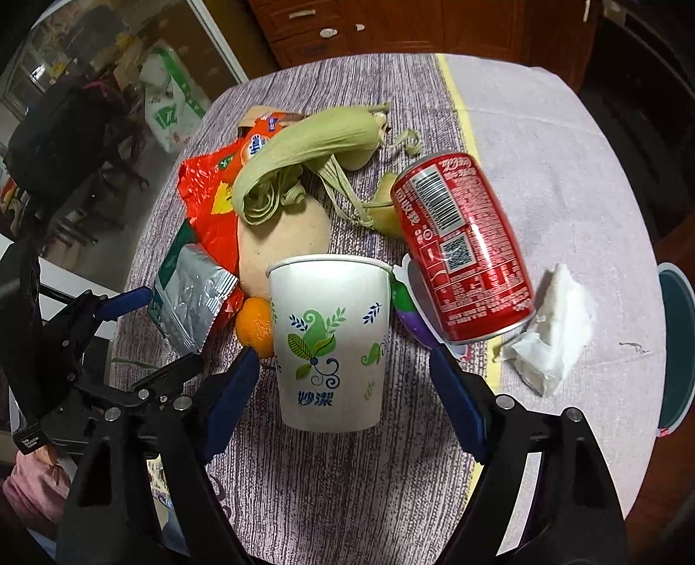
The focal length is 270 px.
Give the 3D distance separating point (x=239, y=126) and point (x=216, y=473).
33.9 centimeters
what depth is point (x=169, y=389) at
12.2 centimeters
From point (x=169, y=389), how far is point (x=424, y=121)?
30.0 centimeters
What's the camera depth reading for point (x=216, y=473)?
15.6 centimeters
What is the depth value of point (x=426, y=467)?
13.2 centimeters
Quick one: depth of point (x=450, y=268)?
11.9 centimeters
